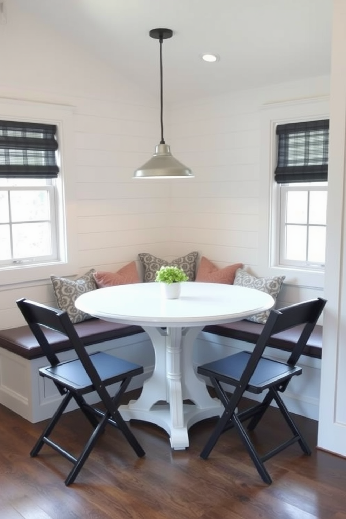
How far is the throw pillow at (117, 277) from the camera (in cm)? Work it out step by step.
Endpoints: (95, 282), (138, 271)
True size ~ 37.3 cm
Apparent size = sqrt((138 - 95)**2 + (282 - 271)**2) = 44 px
Focal length ~ 510 px
Distance from the camera = focal length * true size / apparent size = 510 * 37.3 / 44 = 432.3 cm
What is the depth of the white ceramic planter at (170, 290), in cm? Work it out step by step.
Endpoints: (160, 286), (181, 286)
True size ~ 13.0 cm
Apparent size = 181 - 160 = 21 px
Distance from the camera = focal length * true size / apparent size = 510 * 13.0 / 21 = 315.7 cm
